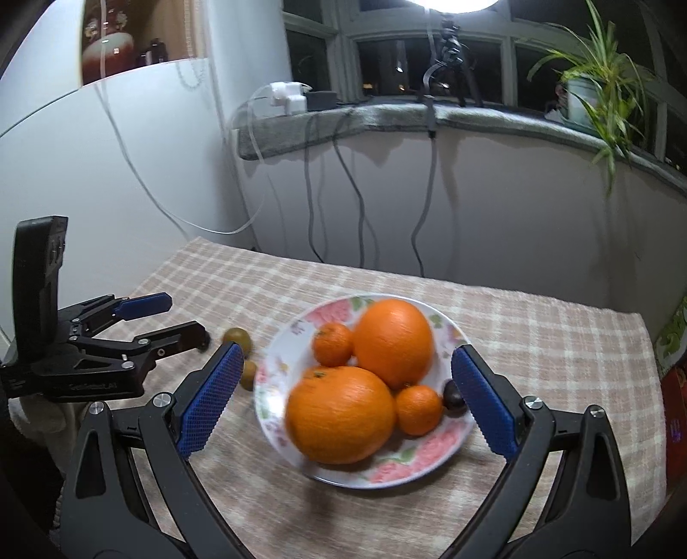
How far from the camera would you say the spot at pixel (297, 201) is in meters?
0.559

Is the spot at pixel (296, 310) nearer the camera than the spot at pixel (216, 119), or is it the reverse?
spot at pixel (296, 310)

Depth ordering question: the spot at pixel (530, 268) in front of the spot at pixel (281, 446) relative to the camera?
No.

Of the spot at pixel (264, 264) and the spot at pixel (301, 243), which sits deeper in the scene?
spot at pixel (301, 243)

